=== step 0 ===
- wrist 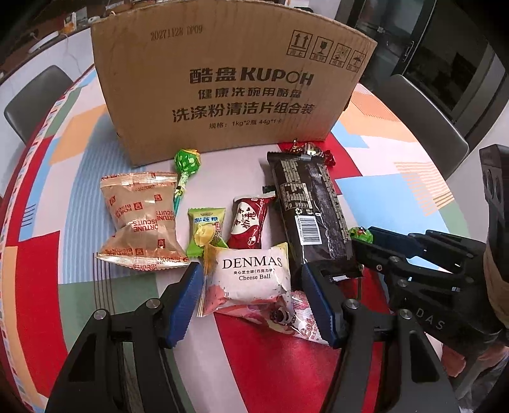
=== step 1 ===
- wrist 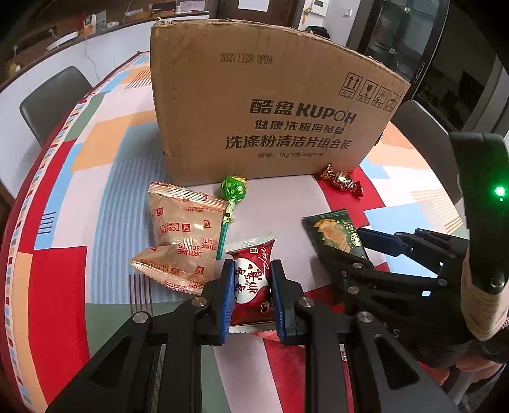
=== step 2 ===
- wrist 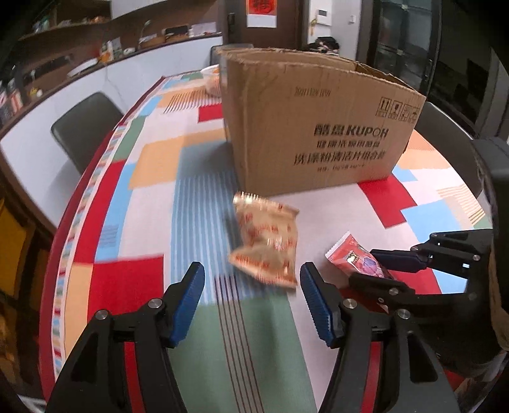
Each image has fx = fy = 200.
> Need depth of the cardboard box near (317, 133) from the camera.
16.3 cm
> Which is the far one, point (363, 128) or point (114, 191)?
Point (114, 191)
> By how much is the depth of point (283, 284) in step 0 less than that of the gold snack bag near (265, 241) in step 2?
4.7 cm
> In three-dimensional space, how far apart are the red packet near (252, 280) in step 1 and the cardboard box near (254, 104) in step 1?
11.7 cm
